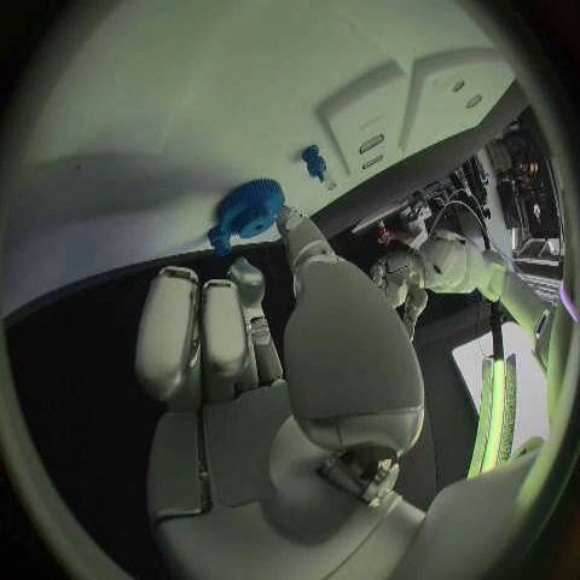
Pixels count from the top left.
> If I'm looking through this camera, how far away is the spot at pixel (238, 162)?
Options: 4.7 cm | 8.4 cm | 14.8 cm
8.4 cm
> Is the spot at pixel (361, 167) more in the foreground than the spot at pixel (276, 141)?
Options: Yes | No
No
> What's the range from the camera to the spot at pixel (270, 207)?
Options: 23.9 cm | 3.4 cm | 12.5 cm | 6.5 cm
12.5 cm
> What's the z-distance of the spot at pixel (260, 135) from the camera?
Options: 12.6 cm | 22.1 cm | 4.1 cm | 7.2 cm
7.2 cm
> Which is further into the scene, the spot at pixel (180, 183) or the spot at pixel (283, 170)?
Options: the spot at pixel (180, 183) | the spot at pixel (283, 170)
the spot at pixel (283, 170)
